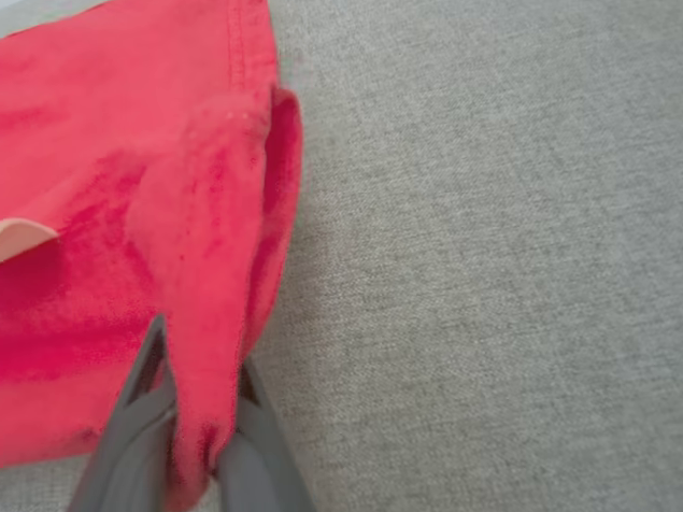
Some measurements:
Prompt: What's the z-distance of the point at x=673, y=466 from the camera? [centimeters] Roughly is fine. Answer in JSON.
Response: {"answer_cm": 12}

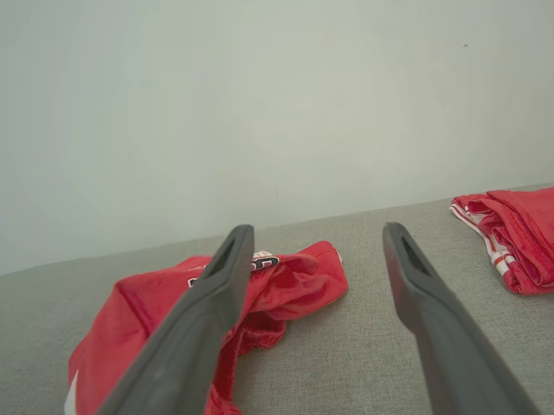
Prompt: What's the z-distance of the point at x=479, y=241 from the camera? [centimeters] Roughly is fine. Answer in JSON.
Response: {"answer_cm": 31}

